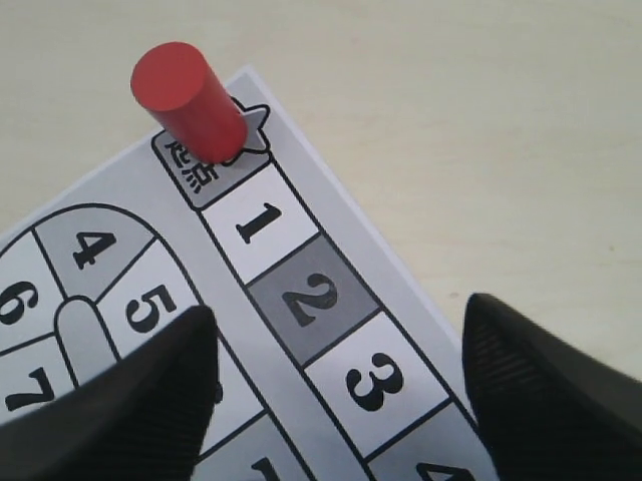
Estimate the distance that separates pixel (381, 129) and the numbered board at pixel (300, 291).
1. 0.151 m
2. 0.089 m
2. 0.089 m
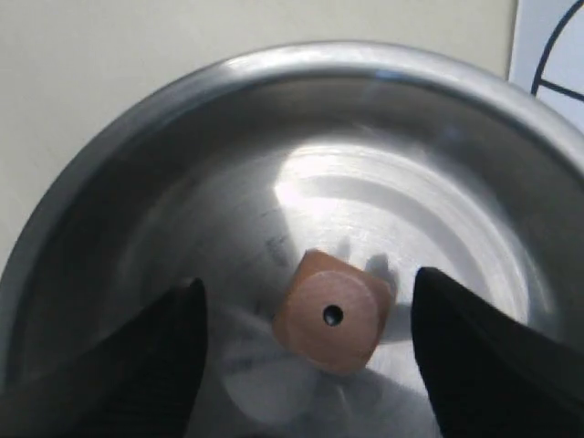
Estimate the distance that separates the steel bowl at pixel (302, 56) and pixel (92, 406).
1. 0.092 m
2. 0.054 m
1. 0.092 m
